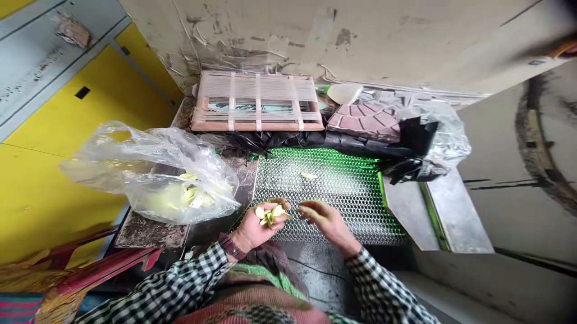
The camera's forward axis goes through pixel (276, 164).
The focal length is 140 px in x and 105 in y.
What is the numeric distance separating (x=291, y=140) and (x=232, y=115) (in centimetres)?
15.5

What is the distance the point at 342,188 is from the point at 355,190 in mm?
47

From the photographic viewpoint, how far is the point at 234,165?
45.5 centimetres

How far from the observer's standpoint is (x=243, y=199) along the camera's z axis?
41.6 cm

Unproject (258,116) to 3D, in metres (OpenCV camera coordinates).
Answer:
(-0.041, -0.148, 0.327)

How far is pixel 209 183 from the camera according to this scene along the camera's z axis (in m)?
0.32

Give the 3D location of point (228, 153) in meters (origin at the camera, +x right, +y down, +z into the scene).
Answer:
(-0.140, -0.044, 0.418)

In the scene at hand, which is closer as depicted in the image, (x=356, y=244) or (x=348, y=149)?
(x=356, y=244)

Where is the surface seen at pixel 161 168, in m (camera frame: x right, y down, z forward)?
(-0.331, 0.012, 0.409)

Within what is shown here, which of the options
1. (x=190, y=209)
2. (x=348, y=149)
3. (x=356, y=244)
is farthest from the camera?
(x=348, y=149)

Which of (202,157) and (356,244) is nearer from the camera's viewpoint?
(356,244)

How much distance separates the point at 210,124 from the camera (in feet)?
1.00

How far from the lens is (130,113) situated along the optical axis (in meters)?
0.97

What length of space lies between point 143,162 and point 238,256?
390mm

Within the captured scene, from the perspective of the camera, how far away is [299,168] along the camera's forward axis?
0.50m

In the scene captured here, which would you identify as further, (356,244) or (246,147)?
(246,147)

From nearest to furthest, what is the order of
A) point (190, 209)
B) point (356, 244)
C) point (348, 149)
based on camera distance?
point (356, 244)
point (190, 209)
point (348, 149)

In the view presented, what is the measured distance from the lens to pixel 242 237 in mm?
281

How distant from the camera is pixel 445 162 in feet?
1.29

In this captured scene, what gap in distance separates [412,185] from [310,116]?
488 mm

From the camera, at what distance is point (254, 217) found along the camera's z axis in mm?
301

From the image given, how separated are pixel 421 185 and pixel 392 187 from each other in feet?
0.41

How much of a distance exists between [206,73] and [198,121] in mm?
187
